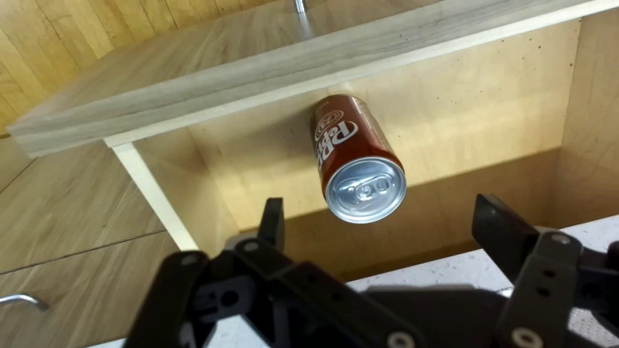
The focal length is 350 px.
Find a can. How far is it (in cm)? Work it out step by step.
Position in the image: (360, 166)
Edges: (318, 165), (392, 150)
Size in the image = √((392 − 318)² + (165 − 150)²) = 76 px
Actual size ≈ 5.1 cm
Distance = focal length × actual size / size in the image = 350 × 5.1 / 76 = 23.5 cm
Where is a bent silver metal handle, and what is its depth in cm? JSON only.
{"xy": [16, 297], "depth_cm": 36.0}
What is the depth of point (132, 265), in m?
0.378
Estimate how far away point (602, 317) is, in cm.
11.4
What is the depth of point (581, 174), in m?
0.338
